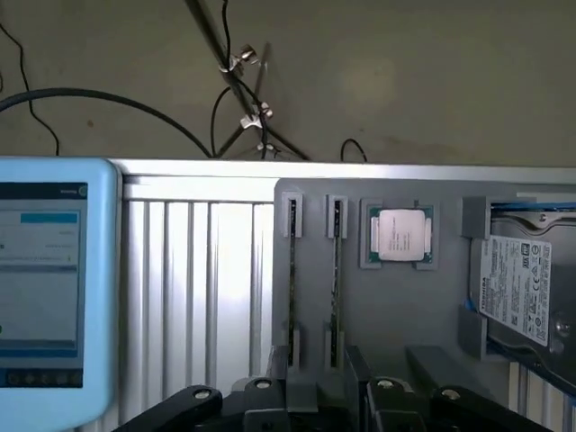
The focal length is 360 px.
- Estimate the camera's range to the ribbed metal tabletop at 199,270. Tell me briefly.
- Looks like 31.9 cm.
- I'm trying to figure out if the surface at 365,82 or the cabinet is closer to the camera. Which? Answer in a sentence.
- This photo doesn't show any cabinet.
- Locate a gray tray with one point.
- 396,306
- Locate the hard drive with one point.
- 526,278
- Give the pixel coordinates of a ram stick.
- 336,270
